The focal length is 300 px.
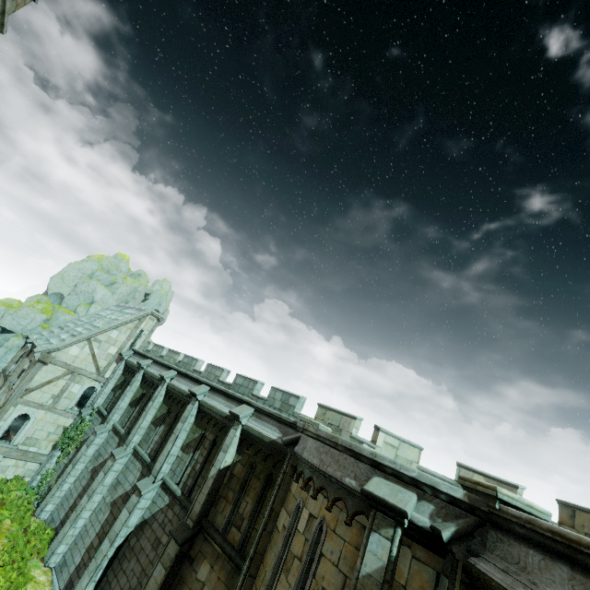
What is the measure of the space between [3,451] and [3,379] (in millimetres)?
7060

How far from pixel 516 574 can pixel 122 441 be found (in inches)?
755

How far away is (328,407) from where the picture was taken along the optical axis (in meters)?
14.8

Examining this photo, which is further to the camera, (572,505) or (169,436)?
(169,436)

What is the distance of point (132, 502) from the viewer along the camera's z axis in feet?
42.6

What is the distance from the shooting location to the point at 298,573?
6.18 meters

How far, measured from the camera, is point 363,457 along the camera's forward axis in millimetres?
6223

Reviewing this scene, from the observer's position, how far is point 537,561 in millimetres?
3934

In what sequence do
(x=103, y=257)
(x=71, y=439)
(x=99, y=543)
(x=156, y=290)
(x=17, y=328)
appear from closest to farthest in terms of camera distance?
1. (x=99, y=543)
2. (x=71, y=439)
3. (x=17, y=328)
4. (x=103, y=257)
5. (x=156, y=290)

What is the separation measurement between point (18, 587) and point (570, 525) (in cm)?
2030

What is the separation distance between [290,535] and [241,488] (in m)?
4.75

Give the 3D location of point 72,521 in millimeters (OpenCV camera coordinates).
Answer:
(-10837, 11016, 14359)

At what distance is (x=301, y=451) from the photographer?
8023 mm

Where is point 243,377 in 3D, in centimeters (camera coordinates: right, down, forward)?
(-341, 550, 1966)

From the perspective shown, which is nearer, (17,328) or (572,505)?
(572,505)

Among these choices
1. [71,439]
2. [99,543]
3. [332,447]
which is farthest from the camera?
[71,439]

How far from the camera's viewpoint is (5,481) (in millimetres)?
17438

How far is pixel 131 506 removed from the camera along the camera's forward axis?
12.9 metres

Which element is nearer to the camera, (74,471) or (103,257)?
(74,471)

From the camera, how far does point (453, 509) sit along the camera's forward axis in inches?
201

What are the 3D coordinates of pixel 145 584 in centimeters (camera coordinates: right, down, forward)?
(-522, 1010, 1027)

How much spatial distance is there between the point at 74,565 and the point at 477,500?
17.6 meters

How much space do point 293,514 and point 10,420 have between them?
69.4 ft
